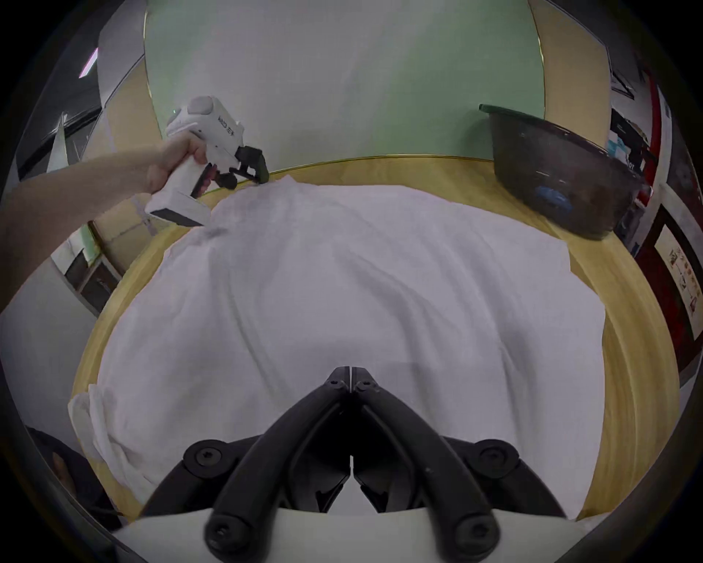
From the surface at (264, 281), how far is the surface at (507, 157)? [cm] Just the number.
41.8
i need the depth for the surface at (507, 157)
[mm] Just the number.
246
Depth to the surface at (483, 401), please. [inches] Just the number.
4.2
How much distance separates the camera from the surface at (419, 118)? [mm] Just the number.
372
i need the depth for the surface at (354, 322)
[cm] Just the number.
16.1
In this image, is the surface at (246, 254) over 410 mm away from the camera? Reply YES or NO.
NO
